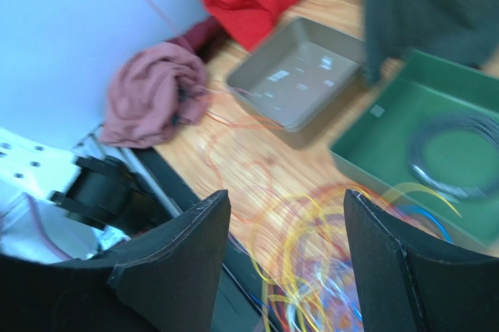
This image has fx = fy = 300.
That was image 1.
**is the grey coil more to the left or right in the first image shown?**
right

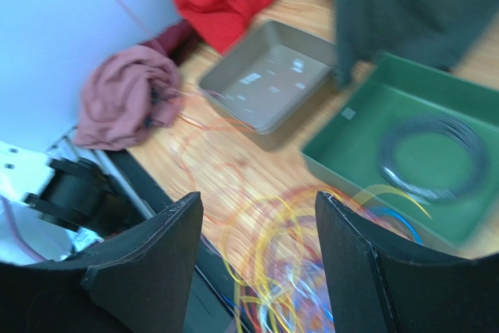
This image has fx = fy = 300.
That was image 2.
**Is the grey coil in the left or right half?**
right

